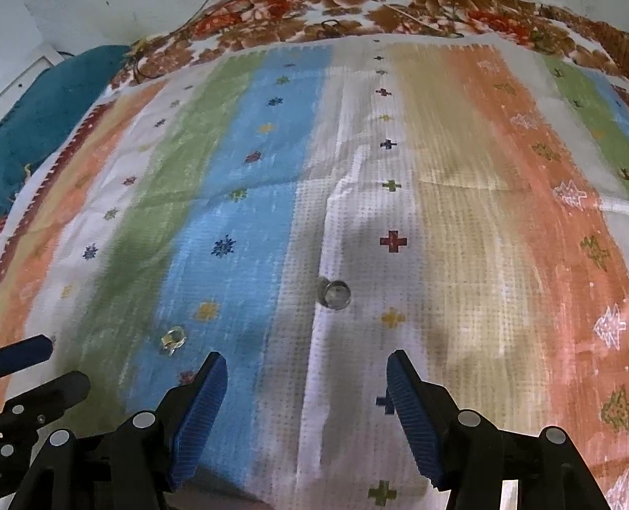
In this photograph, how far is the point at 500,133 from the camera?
285 mm

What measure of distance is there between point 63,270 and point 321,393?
33.9 centimetres

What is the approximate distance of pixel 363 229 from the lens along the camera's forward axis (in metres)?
0.243

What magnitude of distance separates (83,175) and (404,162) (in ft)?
1.616

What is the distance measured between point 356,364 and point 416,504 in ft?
0.322

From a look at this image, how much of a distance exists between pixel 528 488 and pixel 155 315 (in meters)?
0.272

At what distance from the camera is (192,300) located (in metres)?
0.242

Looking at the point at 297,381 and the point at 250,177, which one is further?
the point at 250,177

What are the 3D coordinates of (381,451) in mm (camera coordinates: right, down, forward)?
(40, 113, 153)

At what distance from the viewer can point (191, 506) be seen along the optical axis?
4.18 inches

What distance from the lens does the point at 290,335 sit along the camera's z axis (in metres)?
0.208

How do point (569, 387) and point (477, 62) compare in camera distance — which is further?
point (477, 62)

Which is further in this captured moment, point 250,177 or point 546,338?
point 250,177

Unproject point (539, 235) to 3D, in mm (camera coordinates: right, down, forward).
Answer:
(186, -21, 211)

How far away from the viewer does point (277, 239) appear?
0.255 m

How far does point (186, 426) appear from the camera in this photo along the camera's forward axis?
0.071 meters

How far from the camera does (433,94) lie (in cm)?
34.0

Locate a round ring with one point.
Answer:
(335,293)
